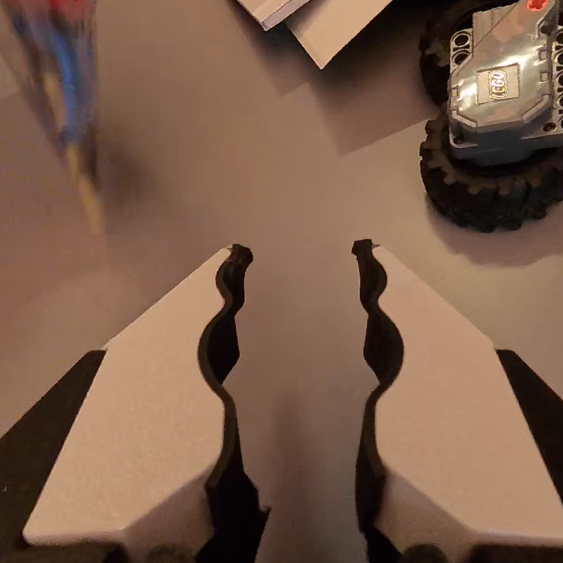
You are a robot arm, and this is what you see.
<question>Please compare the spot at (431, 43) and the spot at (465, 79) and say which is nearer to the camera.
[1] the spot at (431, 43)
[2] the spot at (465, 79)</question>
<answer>[2] the spot at (465, 79)</answer>
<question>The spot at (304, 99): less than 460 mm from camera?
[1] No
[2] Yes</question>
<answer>[2] Yes</answer>
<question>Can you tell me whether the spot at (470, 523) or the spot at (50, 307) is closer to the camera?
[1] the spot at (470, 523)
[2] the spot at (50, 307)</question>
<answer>[1] the spot at (470, 523)</answer>
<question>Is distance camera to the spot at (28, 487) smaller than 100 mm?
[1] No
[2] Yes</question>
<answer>[2] Yes</answer>
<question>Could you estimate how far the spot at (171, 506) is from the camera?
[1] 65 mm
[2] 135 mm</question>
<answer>[1] 65 mm</answer>
